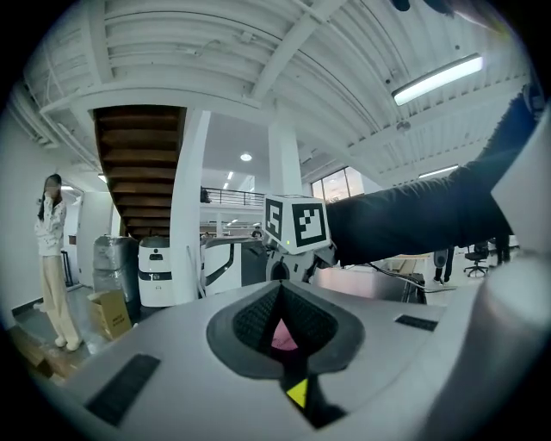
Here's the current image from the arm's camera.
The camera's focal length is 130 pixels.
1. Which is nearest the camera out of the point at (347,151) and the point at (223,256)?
point at (223,256)
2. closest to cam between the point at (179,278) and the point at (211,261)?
point at (179,278)
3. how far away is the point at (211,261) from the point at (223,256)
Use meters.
0.14
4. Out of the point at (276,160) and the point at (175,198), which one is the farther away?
point at (276,160)
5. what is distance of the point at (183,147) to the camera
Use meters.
0.94
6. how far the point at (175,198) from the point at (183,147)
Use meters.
0.48
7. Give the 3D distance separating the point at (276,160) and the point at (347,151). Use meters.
1.71
